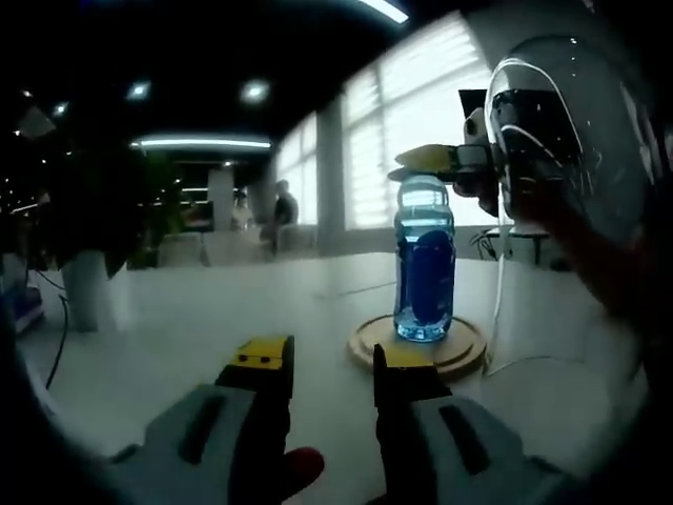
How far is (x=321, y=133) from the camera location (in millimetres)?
2841

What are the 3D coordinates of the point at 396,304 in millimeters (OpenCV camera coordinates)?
(65, 70, 252)

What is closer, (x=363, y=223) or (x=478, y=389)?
(x=478, y=389)

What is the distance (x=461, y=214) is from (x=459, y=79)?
1094 mm

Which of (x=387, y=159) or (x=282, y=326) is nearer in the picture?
(x=282, y=326)

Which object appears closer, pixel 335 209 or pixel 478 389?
pixel 478 389

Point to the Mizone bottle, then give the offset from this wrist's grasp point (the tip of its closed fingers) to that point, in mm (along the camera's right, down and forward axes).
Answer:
[425, 259], offset (87, -36, 91)

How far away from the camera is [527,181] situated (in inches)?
6.26

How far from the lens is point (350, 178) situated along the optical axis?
242.3cm

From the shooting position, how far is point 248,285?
1.949ft

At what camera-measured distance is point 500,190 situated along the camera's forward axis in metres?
0.196

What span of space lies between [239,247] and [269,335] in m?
1.210

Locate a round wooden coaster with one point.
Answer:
[419, 346]

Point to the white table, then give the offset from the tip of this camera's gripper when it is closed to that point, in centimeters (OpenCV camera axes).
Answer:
(210, 316), offset (-23.8, 7.9, 21.7)

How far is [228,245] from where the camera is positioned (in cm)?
126.7

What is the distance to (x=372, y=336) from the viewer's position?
257 mm

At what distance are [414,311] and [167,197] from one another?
1.185 ft

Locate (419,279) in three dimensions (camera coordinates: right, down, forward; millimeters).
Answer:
(80, 36, 221)

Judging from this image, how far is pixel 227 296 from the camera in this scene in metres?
0.480

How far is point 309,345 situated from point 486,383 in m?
0.212
